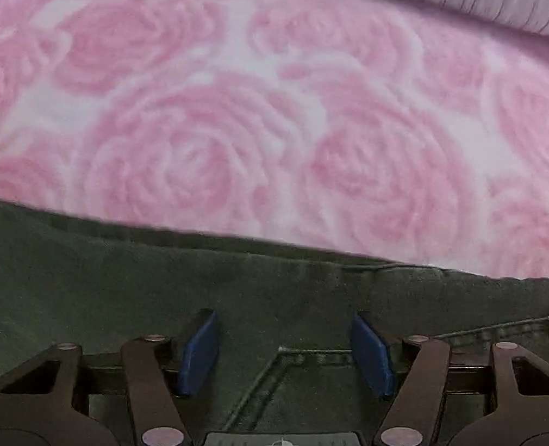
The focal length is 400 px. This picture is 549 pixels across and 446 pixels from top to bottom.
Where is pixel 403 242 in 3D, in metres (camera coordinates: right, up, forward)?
(0.060, -0.009, 0.179)

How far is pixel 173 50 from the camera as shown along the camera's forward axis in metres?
0.237

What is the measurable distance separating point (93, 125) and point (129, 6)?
0.130 metres

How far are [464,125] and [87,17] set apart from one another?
0.926ft

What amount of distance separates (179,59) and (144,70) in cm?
2.3

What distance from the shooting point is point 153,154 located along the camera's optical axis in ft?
0.639

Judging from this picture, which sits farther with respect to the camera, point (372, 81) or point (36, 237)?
point (372, 81)

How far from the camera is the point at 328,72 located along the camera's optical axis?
23.4 centimetres

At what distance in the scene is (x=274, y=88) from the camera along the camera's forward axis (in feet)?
0.733

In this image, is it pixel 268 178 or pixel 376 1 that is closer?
pixel 268 178

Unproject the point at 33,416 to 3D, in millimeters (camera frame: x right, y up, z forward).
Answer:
(-43, -35, 56)

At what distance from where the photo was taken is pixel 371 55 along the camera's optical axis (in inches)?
9.73

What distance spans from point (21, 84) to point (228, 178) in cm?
16.8

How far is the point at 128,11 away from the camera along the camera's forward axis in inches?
10.27

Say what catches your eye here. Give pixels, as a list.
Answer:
- jeans (119,282)
- back pocket (518,333)

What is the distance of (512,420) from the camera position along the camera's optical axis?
5.6cm

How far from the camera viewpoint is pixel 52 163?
189 millimetres
